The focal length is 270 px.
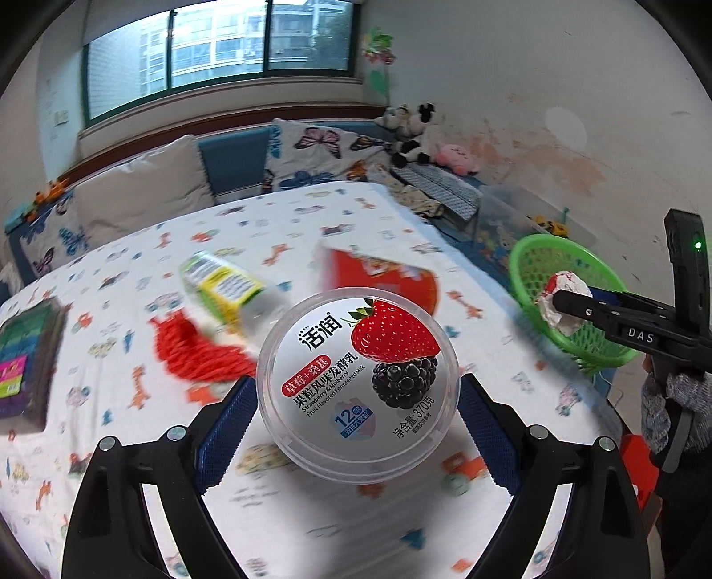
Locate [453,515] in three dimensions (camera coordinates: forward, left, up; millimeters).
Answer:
(149, -73, -158)

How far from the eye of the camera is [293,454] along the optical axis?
0.10 metres

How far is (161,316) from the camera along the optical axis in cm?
26.4

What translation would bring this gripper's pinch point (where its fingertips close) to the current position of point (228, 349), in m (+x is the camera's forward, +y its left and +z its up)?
(0.068, 0.101, -0.002)

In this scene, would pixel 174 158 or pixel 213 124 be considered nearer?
pixel 174 158

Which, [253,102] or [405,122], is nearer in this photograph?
[405,122]

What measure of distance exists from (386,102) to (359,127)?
49.7cm

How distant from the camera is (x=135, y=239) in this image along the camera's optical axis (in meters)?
0.38

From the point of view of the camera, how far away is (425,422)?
10.1 centimetres

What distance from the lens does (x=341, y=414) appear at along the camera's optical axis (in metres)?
0.10

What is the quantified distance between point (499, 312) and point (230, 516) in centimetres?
35.0

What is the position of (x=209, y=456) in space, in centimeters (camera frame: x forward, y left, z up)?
(6.6, 4.5, -4.7)

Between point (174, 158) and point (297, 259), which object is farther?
point (174, 158)

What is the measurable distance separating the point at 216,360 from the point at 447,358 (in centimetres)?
17.0

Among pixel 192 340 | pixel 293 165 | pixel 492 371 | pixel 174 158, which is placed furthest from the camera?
pixel 293 165

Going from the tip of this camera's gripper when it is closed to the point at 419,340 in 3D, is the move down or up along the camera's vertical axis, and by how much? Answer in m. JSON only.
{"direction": "up", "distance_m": 0.018}

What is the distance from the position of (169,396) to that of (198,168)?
1.04 meters

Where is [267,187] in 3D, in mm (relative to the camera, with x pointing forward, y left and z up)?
(1057, 375, 495)

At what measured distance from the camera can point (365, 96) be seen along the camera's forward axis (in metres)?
1.61

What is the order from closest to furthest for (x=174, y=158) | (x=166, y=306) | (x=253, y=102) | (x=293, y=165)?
(x=166, y=306)
(x=174, y=158)
(x=293, y=165)
(x=253, y=102)

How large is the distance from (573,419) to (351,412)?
265 mm

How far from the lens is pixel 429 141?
1111 mm

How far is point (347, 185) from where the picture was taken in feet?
1.84

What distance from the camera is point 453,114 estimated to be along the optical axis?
1073mm

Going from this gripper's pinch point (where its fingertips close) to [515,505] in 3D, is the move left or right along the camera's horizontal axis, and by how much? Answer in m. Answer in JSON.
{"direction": "right", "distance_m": 0.038}

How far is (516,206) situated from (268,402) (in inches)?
47.55

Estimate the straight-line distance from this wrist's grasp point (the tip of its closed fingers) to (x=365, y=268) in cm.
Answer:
11.8
